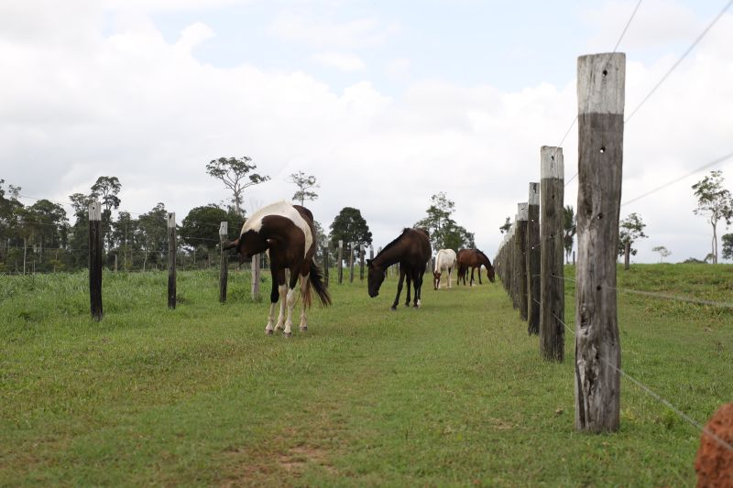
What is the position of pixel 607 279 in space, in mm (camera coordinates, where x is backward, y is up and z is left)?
(-4562, -268, -1811)

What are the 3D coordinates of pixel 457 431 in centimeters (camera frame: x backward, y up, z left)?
(-470, -145, -70)

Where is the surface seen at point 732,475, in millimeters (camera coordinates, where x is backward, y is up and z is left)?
(-2840, -1082, -1709)

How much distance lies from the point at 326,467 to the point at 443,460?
0.77 m

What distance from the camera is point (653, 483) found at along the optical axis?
11.9 feet

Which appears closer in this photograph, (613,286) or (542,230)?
(613,286)

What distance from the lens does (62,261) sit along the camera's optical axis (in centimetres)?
3488

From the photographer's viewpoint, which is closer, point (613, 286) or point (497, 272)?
point (613, 286)

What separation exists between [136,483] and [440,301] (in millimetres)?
15330

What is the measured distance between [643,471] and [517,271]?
36.1ft

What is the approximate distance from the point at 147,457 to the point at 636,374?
525 centimetres

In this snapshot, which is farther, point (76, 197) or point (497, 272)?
point (76, 197)

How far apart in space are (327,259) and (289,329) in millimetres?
15327

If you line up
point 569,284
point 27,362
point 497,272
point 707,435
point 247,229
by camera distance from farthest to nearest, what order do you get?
point 497,272, point 569,284, point 247,229, point 27,362, point 707,435

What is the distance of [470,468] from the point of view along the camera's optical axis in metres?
3.92

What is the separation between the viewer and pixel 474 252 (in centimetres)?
2950

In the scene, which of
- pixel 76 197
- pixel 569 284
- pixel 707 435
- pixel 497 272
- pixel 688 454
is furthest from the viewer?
pixel 76 197

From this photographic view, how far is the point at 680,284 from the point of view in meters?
19.2

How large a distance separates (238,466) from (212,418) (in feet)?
3.59

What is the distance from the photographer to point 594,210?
4.59 meters

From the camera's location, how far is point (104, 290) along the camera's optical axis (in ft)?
50.1

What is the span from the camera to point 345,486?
3650mm

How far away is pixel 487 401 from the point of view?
5652mm
